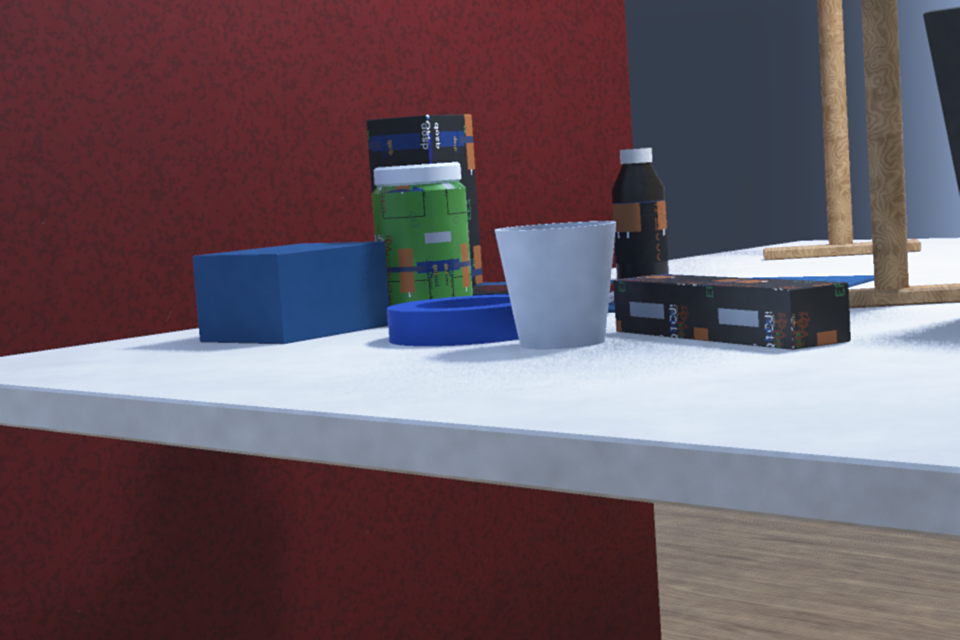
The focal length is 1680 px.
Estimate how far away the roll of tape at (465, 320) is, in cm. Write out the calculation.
Physical size ≈ 9.1 cm
Opposite edges: (388, 326), (513, 317)
Size in the image = √((513 − 388)² + (326 − 317)²) = 125 px
Depth = focal length × physical size ÷ size in the image = 1680 × 9.1 ÷ 125 = 122.3 cm
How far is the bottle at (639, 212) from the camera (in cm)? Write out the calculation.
Physical size ≈ 4.9 cm
Opposite edges: (613, 214), (665, 211)
Size in the image = √((665 − 613)² + (214 − 211)²) = 52 px
Depth = focal length × physical size ÷ size in the image = 1680 × 4.9 ÷ 52 = 158.3 cm
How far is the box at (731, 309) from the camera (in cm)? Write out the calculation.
Physical size ≈ 4.4 cm
Opposite edges: (730, 343), (733, 277)
Size in the image = √((733 − 730)² + (343 − 277)²) = 66 px
Depth = focal length × physical size ÷ size in the image = 1680 × 4.4 ÷ 66 = 112.0 cm
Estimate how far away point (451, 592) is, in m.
2.007
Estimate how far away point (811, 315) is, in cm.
100.4
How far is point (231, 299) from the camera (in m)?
1.262
